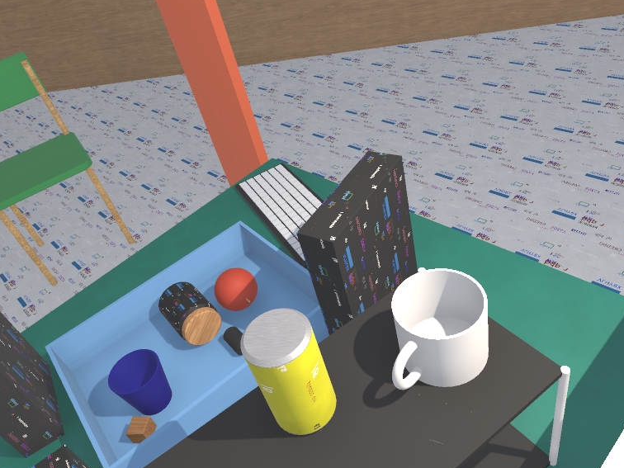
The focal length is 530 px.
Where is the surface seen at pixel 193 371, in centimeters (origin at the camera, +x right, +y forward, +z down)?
(-19.4, 86.2, 22.4)

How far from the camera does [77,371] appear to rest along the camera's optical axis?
921 millimetres

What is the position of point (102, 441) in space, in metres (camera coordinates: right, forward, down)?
(-0.300, 0.757, 0.297)

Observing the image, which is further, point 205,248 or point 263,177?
point 263,177

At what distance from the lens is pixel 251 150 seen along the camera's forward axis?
6.573ft

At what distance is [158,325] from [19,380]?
24.6 centimetres

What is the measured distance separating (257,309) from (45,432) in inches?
14.81

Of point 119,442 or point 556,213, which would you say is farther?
point 556,213

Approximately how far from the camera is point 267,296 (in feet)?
3.129

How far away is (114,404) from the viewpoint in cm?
84.6

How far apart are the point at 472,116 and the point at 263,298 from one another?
2.071m

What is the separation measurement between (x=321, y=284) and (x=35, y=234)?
2371 millimetres

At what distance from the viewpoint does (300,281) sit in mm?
920

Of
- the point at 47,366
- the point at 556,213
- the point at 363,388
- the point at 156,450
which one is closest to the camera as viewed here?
the point at 363,388

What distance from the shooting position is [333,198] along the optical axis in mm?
692

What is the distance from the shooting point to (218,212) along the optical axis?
119.8 centimetres

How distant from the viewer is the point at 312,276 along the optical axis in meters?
0.701
